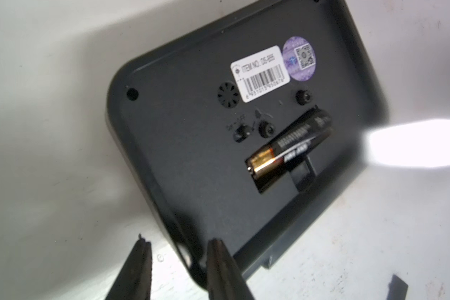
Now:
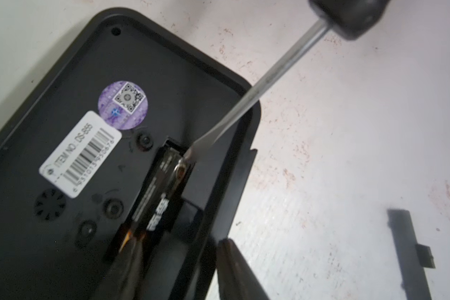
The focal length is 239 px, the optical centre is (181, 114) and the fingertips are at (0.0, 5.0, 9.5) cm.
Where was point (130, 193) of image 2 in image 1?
[279, 126]
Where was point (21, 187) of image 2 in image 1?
[215, 68]
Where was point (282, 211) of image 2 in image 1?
[325, 221]
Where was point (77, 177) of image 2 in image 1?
[251, 89]
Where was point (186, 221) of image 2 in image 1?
[302, 174]
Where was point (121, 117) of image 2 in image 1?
[294, 67]
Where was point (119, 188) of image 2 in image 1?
[273, 118]
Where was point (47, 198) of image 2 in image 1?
[227, 88]
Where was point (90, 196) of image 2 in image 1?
[254, 109]
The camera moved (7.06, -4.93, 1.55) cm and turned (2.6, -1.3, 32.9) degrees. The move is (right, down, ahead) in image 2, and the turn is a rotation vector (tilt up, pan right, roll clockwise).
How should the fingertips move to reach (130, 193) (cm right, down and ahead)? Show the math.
Match in image 1: (279, 126)
Lens distortion: small
With the camera's turn undone = (279, 126) rotated by (-2.6, 1.3, -32.9) degrees = (279, 79)
Disparity in x = 279 - 130 = 149 px
Pixels from centre = 279 - 181 = 98 px
Depth = (focal length × move right - pixels from centre × move ahead) / disparity = (239 × 7.06 - 98 × 1.55) / 149 = (1687.34 - 151.9) / 149 = 1535.44 / 149 = 10.3 cm
Right of the camera ≈ -2.2 cm
Down from the camera ≈ 3.2 cm
Offset = (right, down, depth) - fingertips = (-2.2, 3.2, 10.3) - (0.0, 5.0, 9.5) = (-2.2, -1.8, 0.8) cm
Between the fingers? no
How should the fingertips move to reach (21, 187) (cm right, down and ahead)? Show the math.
Match in image 1: (215, 68)
Lens distortion: small
With the camera's turn undone = (215, 68) rotated by (-2.6, 1.3, -32.9) degrees = (193, 66)
Disparity in x = 193 - 21 = 172 px
Pixels from centre = 193 - 181 = 12 px
Depth = (focal length × move right - pixels from centre × move ahead) / disparity = (239 × 7.06 - 12 × 1.55) / 172 = (1687.34 - 18.6) / 172 = 1668.74 / 172 = 9.7 cm
Right of the camera ≈ -6.5 cm
Down from the camera ≈ 2.8 cm
Offset = (right, down, depth) - fingertips = (-6.5, 2.8, 9.7) - (0.0, 5.0, 9.5) = (-6.5, -2.2, 0.2) cm
Between the fingers? no
